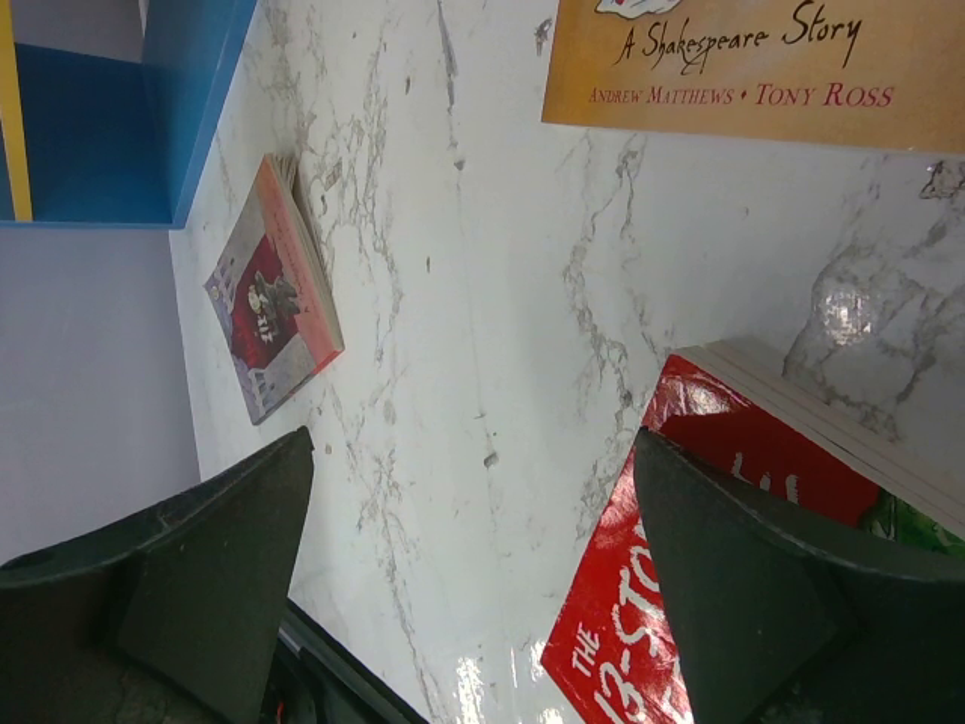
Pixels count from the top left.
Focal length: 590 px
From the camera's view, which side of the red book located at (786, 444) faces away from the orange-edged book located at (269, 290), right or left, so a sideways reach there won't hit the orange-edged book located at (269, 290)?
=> Right
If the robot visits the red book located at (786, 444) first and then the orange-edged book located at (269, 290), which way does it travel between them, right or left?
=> Left
